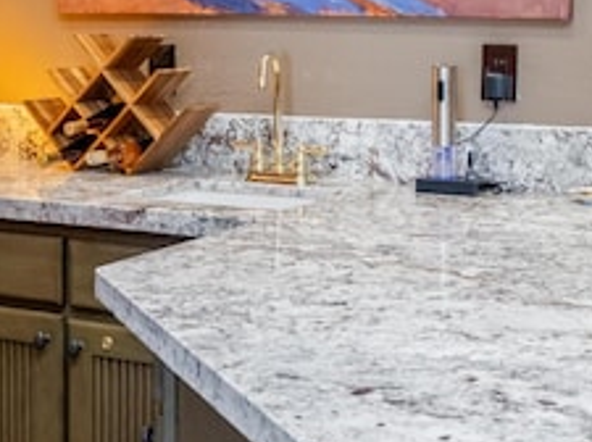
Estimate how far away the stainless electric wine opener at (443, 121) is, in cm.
300.0
